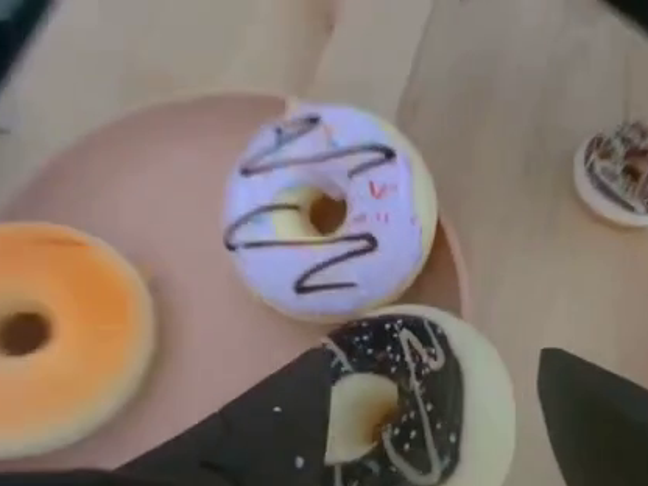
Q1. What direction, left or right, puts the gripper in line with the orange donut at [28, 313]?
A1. left

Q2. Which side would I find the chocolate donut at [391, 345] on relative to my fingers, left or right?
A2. left

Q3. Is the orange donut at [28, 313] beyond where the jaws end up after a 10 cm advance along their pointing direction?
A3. no

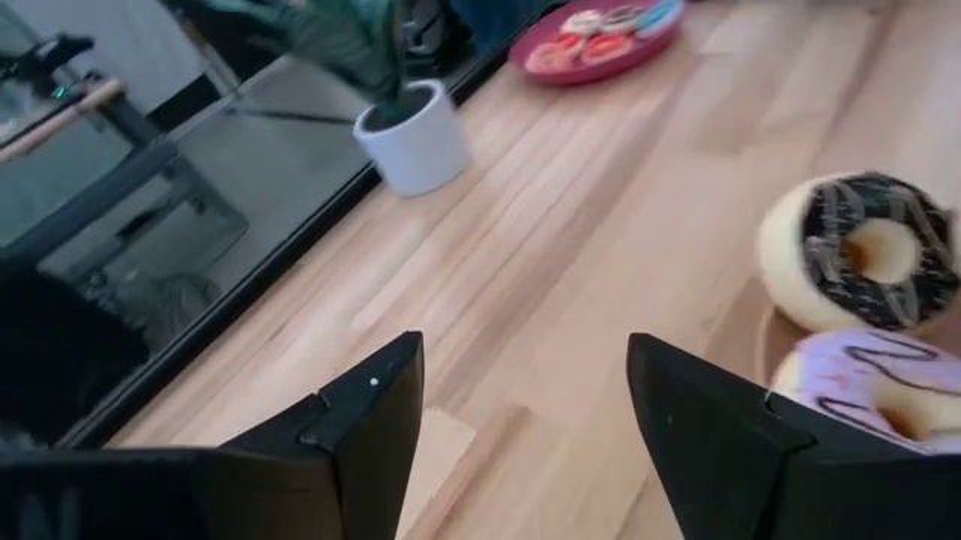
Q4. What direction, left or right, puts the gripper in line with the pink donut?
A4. right

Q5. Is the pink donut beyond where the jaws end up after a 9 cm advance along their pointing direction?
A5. no

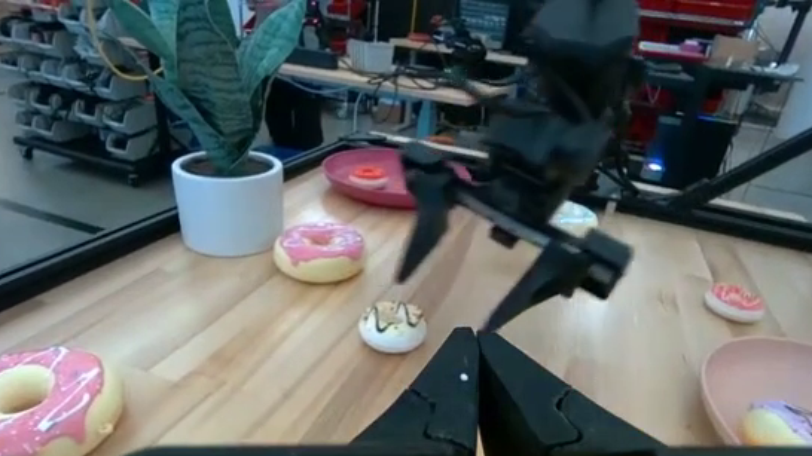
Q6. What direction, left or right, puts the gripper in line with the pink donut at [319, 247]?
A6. left

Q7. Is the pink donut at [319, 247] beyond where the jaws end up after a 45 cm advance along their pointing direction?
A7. no

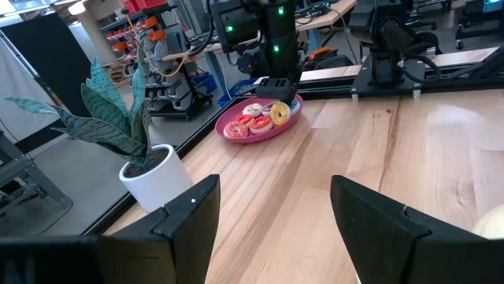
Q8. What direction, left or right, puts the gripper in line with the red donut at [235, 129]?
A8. left

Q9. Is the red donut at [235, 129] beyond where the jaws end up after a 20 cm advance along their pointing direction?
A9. yes

